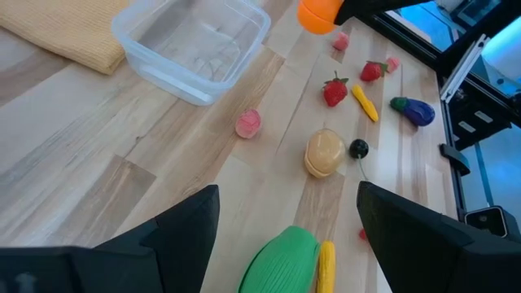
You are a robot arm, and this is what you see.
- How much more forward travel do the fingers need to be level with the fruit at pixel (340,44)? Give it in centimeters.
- Approximately 41.4 cm
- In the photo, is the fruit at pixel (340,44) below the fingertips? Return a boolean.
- False
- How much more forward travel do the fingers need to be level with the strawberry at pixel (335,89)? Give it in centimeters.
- Approximately 27.7 cm
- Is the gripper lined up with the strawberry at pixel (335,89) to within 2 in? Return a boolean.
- False
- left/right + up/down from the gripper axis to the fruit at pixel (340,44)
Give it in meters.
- 0.128 m right / 0.072 m up
